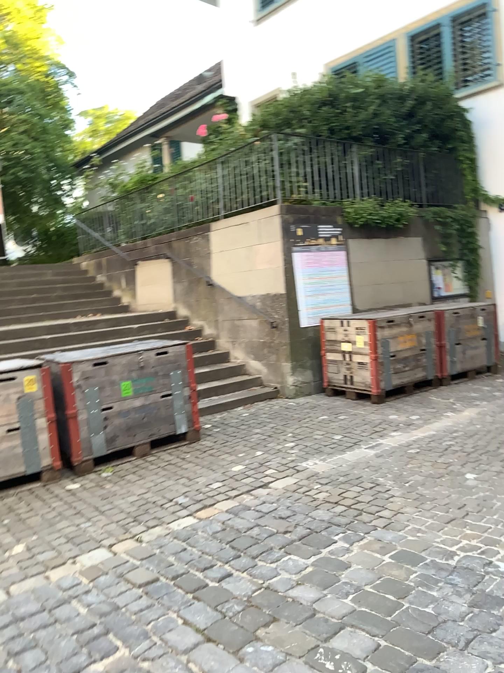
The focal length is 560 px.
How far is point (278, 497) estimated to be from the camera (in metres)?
3.73

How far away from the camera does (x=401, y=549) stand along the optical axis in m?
2.76

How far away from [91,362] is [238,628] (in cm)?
297

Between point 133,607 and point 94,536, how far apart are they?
3.24 ft

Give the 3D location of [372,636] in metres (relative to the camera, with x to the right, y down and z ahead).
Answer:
(0.46, 1.16, 2.11)

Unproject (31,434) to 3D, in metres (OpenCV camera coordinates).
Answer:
(-1.73, 0.82, 4.41)

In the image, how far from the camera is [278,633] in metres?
2.20

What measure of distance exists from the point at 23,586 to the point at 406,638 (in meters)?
1.97

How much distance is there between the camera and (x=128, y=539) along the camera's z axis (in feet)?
10.9

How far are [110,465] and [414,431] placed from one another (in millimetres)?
2656

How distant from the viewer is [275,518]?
3379mm

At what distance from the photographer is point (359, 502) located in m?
3.47

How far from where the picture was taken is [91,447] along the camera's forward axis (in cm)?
473

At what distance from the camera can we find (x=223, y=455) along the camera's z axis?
190 inches

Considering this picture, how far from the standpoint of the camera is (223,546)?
306 centimetres

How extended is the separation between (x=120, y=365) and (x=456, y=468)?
2.83 metres

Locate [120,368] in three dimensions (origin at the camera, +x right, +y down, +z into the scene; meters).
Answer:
(-1.14, 0.34, 4.88)
